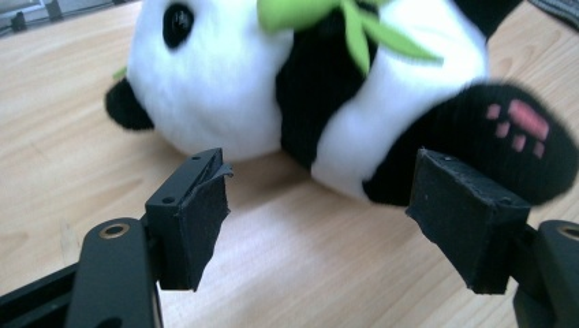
### So which is further, the toy panda seen at (307, 82) or the spot at (231, 309)?
the spot at (231, 309)

### How far is the spot at (321, 67) from me, looking through this camera?
13.5 cm

### depth from camera for the spot at (191, 75)
14.7 cm

### Of the spot at (154, 226) and the spot at (216, 264), which is a longer way from the camera?
the spot at (216, 264)

### Compare the depth of the spot at (414, 63) and the spot at (369, 258); which is closer to the camera?
the spot at (414, 63)

